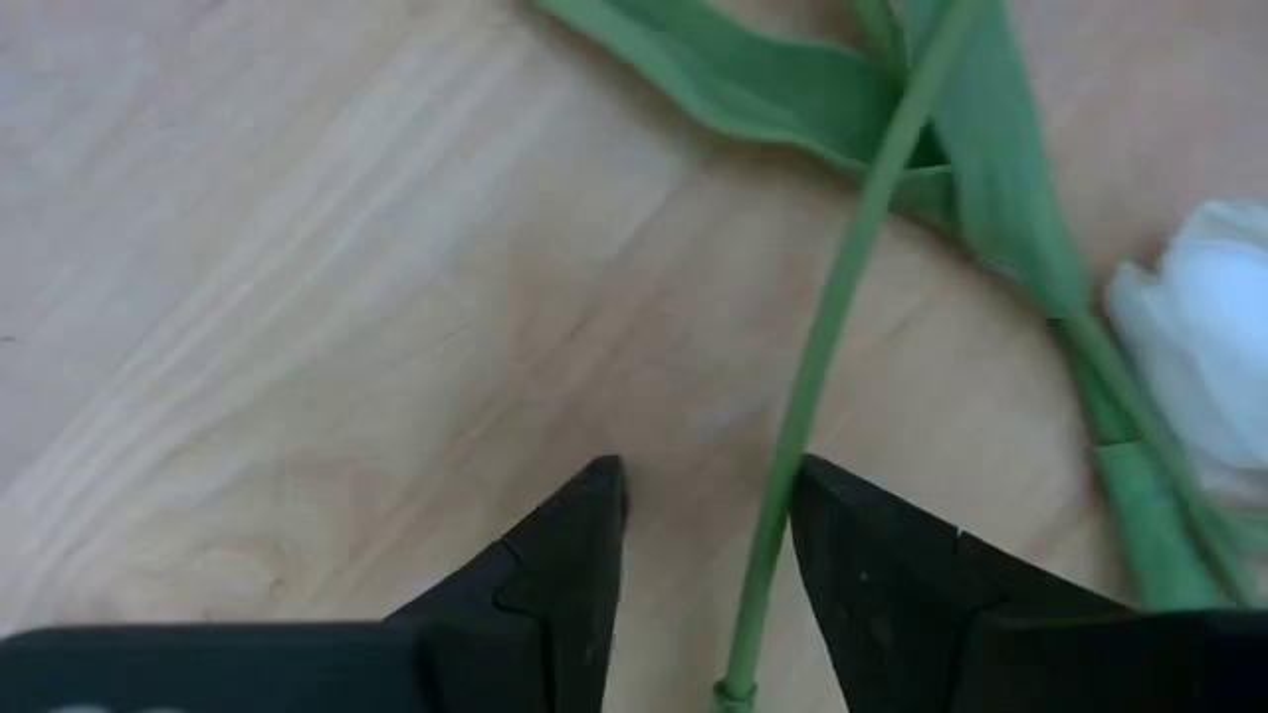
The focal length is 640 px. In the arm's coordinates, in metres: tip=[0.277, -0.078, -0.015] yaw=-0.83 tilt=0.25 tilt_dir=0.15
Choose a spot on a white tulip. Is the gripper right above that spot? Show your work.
White tulip: at (1213, 337)
Spot straight below the gripper: (698, 474)
Error right in the picture ≈ 0.072 m
Error up in the picture ≈ 0.025 m
Picture right, in the arm's axes = (cos(yaw), sin(yaw)) = (cos(-0.83), sin(-0.83)) = (0.675, -0.738)
Picture up, in the arm's axes = (-sin(yaw), cos(yaw)) = (0.738, 0.675)
Move = error right × picture right + error up × picture up = 0.072 × (0.675, -0.738) + 0.025 × (0.738, 0.675) = (0.067, -0.036) m
Goal = tip + move = (0.277, -0.078) + (0.067, -0.036) = (0.344, -0.114) m
Distance to move = √(0.067² + (-0.036)²) = 0.076 m
Lined up (within 0.02 m)? 0.076 ≥ 0.02, so no
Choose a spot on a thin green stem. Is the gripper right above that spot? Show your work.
Thin green stem: at (803, 418)
Spot straight below the gripper: (698, 474)
Error right in the picture ≈ 0.015 m
Error up in the picture ≈ 0.012 m
Picture right, in the arm's axes = (cos(yaw), sin(yaw)) = (cos(-0.83), sin(-0.83)) = (0.675, -0.738)
Picture up, in the arm's axes = (-sin(yaw), cos(yaw)) = (0.738, 0.675)
Move = error right × picture right + error up × picture up = 0.015 × (0.675, -0.738) + 0.012 × (0.738, 0.675) = (0.019, -0.003) m
Goal = tip + move = (0.277, -0.078) + (0.019, -0.003) = (0.296, -0.081) m
Distance to move = √(0.019² + (-0.003)²) = 0.019 m
Lined up (within 0.02 m)? 0.019 < 0.02, so yes
